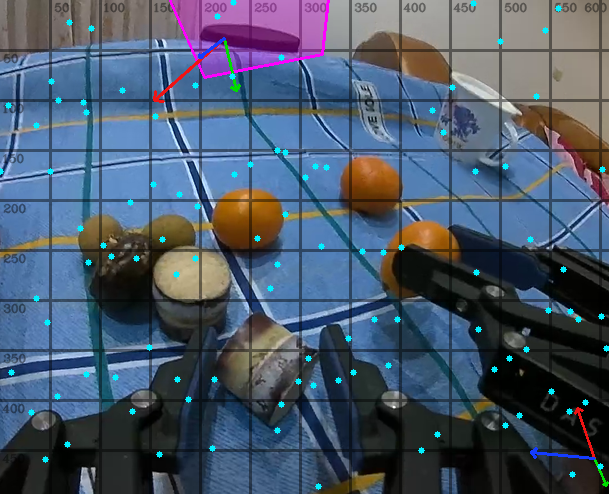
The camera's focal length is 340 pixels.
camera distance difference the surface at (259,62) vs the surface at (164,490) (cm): 22.9
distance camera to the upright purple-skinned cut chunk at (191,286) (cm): 13.0
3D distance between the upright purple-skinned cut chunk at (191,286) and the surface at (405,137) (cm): 35.1
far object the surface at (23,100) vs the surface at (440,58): surface at (440,58)
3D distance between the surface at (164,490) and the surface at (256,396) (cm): 5.1
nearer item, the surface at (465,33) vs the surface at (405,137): surface at (405,137)
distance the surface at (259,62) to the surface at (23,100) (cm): 24.7
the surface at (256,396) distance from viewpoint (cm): 10.8
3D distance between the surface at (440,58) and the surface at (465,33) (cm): 132.5
